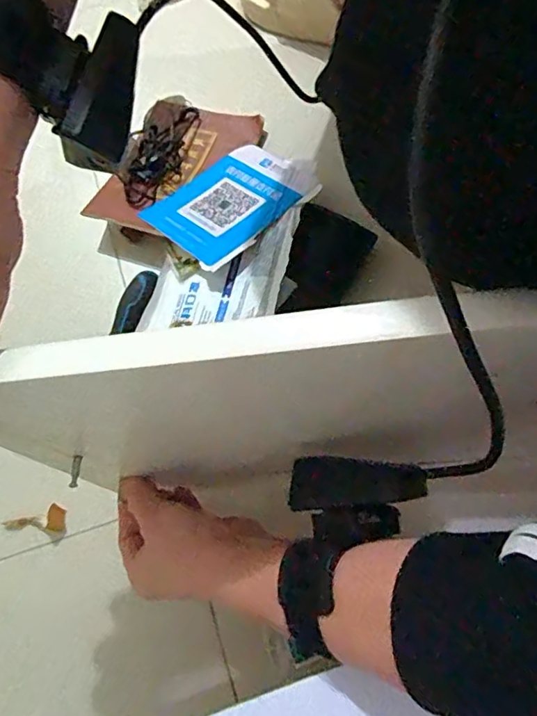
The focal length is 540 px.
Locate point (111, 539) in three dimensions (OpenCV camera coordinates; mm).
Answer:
(-137, 158, 475)

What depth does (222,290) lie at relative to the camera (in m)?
0.493

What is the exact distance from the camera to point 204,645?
449 millimetres

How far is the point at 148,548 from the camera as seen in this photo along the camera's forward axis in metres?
0.362

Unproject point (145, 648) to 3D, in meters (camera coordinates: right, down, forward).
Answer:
(-0.102, 0.240, 0.451)

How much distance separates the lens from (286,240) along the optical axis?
1.653 ft

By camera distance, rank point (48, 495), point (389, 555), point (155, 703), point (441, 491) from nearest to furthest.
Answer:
point (389, 555), point (441, 491), point (155, 703), point (48, 495)

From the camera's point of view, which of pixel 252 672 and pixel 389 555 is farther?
pixel 252 672

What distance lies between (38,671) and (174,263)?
36.3cm

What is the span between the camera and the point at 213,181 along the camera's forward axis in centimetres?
55.7

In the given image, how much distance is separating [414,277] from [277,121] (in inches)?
10.05

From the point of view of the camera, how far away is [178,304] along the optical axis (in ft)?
1.639

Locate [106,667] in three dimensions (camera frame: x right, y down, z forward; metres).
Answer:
(-0.131, 0.252, 0.443)

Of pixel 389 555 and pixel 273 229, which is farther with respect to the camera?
pixel 273 229

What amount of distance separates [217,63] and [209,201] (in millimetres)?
204

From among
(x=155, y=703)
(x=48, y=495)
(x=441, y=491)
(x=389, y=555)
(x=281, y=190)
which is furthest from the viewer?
(x=281, y=190)

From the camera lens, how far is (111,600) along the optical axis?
1.523ft

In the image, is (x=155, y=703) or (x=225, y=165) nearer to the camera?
(x=155, y=703)

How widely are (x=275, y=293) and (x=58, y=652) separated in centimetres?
34.8

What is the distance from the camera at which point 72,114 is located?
10.09 inches

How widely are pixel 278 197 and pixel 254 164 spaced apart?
0.067m

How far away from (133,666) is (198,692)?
5.8 centimetres

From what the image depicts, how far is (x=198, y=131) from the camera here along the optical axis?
1.952 feet
